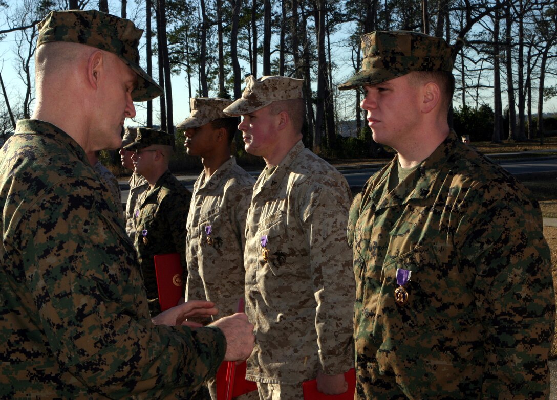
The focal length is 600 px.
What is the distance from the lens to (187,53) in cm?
4284

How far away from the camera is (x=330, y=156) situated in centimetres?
3161

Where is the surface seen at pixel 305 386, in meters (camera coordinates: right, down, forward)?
(0.14, 0.98, 3.15)

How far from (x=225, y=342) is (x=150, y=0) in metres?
29.6

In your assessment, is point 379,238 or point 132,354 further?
point 379,238

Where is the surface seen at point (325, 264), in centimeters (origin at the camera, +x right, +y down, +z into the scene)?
(25, 34, 312)

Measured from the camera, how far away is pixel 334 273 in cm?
311

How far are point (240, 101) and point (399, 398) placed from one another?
7.43 feet

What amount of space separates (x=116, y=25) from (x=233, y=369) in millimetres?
1726

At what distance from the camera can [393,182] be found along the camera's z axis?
8.45 feet

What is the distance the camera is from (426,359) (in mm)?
2143

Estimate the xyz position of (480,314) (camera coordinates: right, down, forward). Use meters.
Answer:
(0.68, 0.39, 2.03)

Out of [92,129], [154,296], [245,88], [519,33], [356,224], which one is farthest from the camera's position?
[519,33]

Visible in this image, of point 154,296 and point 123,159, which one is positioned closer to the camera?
point 154,296

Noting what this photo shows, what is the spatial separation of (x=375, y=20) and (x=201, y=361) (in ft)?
112

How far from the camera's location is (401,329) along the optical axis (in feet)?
7.21

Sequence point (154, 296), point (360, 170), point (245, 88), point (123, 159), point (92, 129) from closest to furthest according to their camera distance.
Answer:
point (92, 129) → point (245, 88) → point (154, 296) → point (123, 159) → point (360, 170)

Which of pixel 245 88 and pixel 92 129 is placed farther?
pixel 245 88

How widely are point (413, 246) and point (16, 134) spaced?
1417mm

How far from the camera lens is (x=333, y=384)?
308 cm

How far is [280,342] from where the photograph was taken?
11.1 ft

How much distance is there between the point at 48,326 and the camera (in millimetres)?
1659

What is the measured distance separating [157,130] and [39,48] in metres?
3.62
